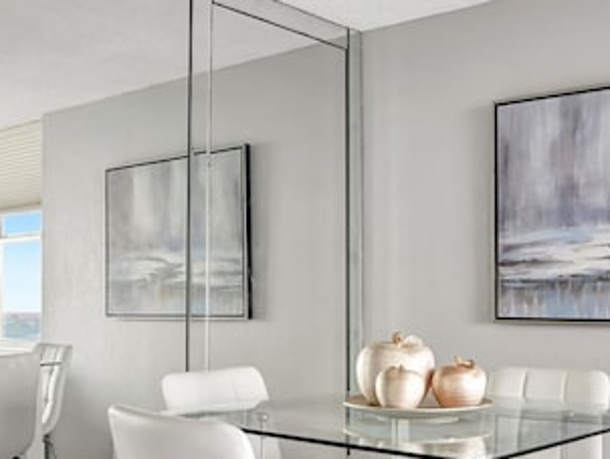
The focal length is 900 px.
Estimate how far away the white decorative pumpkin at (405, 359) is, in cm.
222.5
